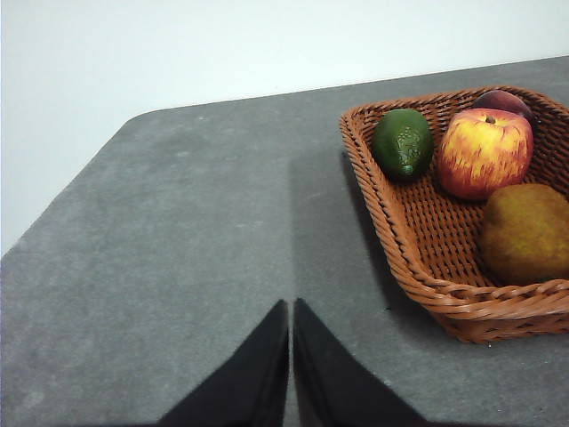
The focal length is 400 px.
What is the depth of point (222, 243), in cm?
35.4
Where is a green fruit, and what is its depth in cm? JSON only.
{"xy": [402, 144], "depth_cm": 35.5}
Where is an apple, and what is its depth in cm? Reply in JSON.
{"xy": [486, 144], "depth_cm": 30.2}
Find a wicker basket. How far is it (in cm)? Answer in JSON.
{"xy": [428, 229], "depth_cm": 31.9}
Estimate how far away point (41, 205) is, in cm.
80.2
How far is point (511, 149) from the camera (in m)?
0.300
